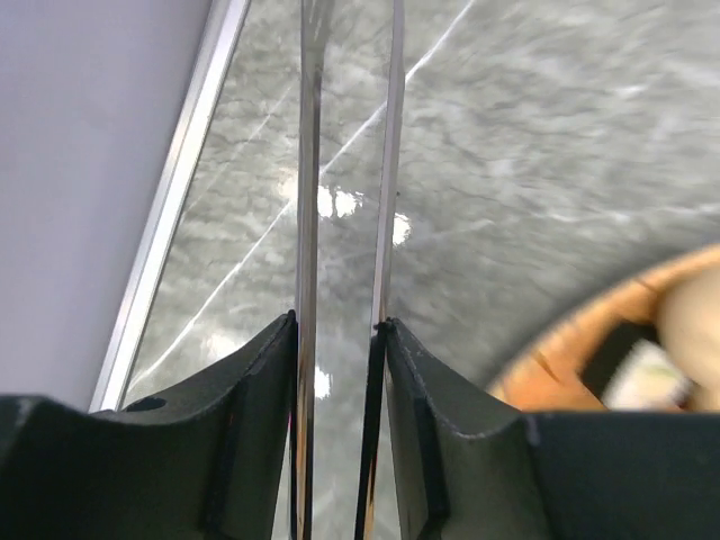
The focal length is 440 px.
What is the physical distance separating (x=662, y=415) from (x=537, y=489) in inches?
0.45

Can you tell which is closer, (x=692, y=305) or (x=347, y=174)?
(x=692, y=305)

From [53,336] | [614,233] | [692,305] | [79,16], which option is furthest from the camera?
[614,233]

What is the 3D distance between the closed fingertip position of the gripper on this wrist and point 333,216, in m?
0.103

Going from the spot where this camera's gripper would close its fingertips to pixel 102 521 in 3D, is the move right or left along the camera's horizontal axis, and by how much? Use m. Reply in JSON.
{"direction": "left", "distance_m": 0.020}

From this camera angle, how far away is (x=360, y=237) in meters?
0.241

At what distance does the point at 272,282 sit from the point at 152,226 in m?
0.074

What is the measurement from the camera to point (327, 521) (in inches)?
10.17

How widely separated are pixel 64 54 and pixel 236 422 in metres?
0.166

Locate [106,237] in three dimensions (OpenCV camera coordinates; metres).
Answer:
(-0.132, -0.018, 0.229)

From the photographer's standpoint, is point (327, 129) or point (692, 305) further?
point (327, 129)

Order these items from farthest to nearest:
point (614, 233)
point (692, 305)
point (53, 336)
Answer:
point (614, 233) → point (53, 336) → point (692, 305)

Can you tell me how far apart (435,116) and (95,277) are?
0.656ft

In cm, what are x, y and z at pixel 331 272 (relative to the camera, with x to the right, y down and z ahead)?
(-1.5, 0.0, 24.3)

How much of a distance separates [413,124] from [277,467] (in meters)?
0.183

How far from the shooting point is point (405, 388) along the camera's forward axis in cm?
8.8

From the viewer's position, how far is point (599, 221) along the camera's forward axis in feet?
0.784

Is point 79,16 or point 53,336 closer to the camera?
point 79,16

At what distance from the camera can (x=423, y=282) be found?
24.3 centimetres

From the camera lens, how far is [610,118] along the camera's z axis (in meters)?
0.233

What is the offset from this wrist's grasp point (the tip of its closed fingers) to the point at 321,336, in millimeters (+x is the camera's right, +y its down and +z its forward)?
(-15, 18, 97)

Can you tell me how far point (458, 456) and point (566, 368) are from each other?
0.683ft

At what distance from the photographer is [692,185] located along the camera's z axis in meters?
0.237

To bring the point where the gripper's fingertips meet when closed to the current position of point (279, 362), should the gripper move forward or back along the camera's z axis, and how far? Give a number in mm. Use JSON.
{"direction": "back", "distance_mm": 35}

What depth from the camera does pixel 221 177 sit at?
0.238 meters

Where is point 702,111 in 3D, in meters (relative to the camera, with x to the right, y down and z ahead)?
(0.184, -0.086, 0.233)

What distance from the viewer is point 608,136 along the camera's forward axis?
0.234 meters
